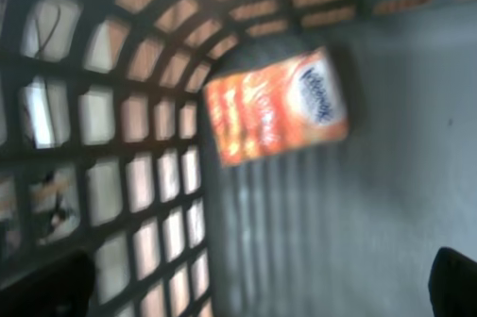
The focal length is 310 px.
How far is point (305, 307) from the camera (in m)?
0.21
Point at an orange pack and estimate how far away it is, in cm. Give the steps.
Position in the image: (276, 106)
Opposite edges: (212, 128), (339, 91)
Size in the image = √((339 − 212)² + (128 − 91)²) = 132 px
Actual size ≈ 7.5 cm
Depth = focal length × actual size / size in the image = 310 × 7.5 / 132 = 17.6 cm
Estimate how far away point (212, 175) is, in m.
0.22
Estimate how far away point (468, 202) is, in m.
0.17
